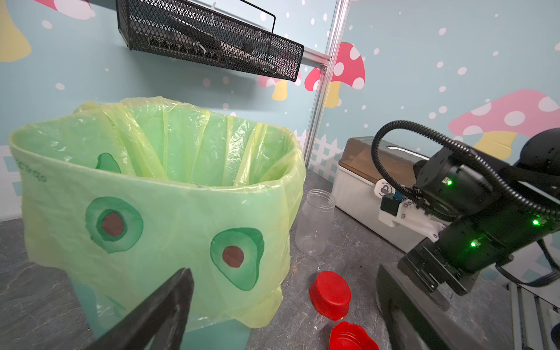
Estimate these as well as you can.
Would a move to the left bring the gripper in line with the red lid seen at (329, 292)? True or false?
False

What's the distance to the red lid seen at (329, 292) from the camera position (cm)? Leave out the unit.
33.9

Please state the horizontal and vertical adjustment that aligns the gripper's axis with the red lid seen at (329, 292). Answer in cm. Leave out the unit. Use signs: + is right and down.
(8.1, 24.2)

